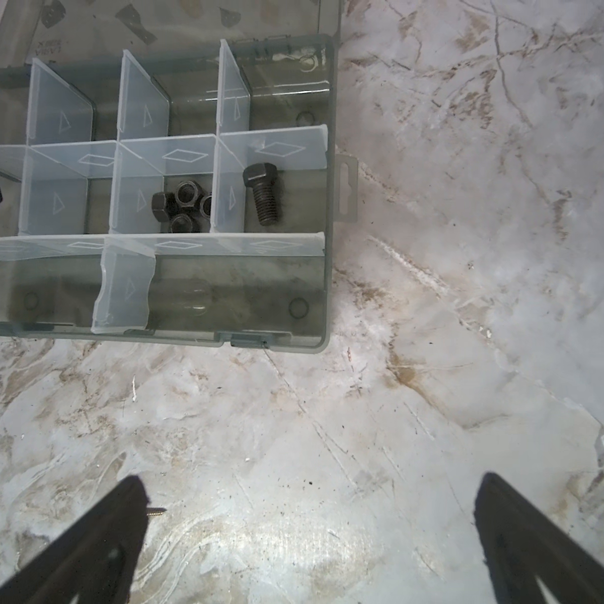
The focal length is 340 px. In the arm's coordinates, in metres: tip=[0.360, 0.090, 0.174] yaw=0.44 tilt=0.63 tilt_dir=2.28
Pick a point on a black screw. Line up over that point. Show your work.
Black screw: at (260, 174)
Spot straight below the gripper: (349, 403)
Offset right in the picture ≈ -0.061 m
Offset up in the picture ≈ 0.155 m
Picture right, in the arm's axes = (cos(yaw), sin(yaw)) = (cos(0.44), sin(0.44)) = (0.905, 0.426)
Picture up, in the arm's axes = (-sin(yaw), cos(yaw)) = (-0.426, 0.905)
Move = offset right × picture right + offset up × picture up = -0.061 × (0.905, 0.426) + 0.155 × (-0.426, 0.905) = (-0.121, 0.114) m
Goal = tip + move = (0.360, 0.090) + (-0.121, 0.114) = (0.239, 0.204) m
Distance to move = √((-0.121)² + 0.114²) = 0.166 m
Lined up before moving (within 0.02 m)? 0.166 ≥ 0.02, so no
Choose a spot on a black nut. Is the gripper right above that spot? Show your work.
Black nut: at (163, 200)
Spot straight below the gripper: (349, 403)
Offset right in the picture ≈ -0.140 m
Offset up in the picture ≈ 0.144 m
Picture right, in the arm's axes = (cos(yaw), sin(yaw)) = (cos(0.44), sin(0.44)) = (0.905, 0.426)
Picture up, in the arm's axes = (-sin(yaw), cos(yaw)) = (-0.426, 0.905)
Move = offset right × picture right + offset up × picture up = -0.140 × (0.905, 0.426) + 0.144 × (-0.426, 0.905) = (-0.188, 0.071) m
Goal = tip + move = (0.360, 0.090) + (-0.188, 0.071) = (0.172, 0.161) m
Distance to move = √((-0.188)² + 0.071²) = 0.201 m
Lined up (within 0.02 m)? 0.201 ≥ 0.02, so no
